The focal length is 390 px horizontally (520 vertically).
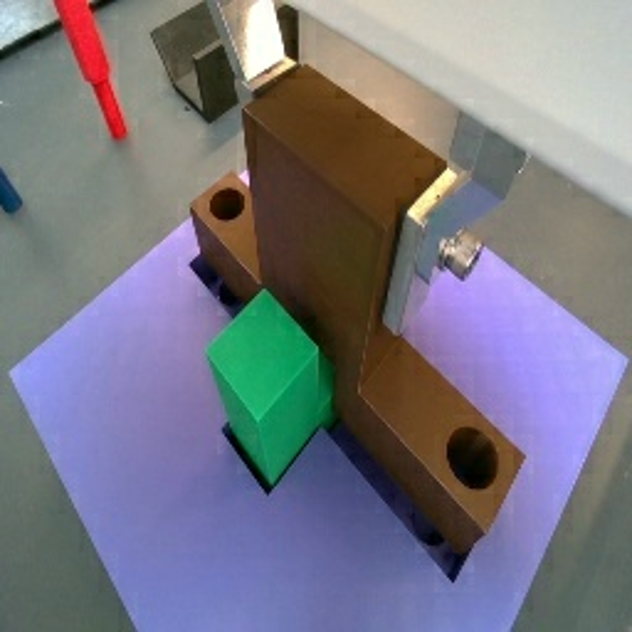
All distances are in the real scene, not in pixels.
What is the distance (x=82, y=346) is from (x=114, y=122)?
0.21m

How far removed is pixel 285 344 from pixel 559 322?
16.0cm

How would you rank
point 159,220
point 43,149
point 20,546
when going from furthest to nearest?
point 43,149
point 159,220
point 20,546

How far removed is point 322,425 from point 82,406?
0.12m

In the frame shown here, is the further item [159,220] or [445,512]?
[159,220]

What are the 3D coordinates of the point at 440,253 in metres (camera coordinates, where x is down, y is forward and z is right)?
(-0.014, 0.112, 0.038)

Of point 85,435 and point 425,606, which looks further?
point 85,435

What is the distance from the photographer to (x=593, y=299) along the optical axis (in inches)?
11.06

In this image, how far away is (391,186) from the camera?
11.8 centimetres

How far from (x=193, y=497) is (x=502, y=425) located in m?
0.15

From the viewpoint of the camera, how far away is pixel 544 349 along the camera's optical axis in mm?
203

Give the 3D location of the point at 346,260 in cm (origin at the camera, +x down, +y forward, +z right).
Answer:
(-1.5, 13.1, 1.3)

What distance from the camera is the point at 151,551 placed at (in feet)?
0.53

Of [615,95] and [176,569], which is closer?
[615,95]

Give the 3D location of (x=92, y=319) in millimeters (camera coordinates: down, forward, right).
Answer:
(0, 211, -119)

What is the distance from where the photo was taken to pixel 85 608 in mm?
201

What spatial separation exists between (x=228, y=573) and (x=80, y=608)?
0.336 feet

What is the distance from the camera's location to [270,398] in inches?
5.27

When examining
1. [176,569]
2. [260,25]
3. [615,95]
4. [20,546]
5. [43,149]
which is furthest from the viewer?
[43,149]

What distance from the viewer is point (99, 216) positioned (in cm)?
31.9

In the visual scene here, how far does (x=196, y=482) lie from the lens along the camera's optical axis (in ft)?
0.57

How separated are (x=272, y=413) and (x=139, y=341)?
105 millimetres

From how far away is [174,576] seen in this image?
0.16 metres
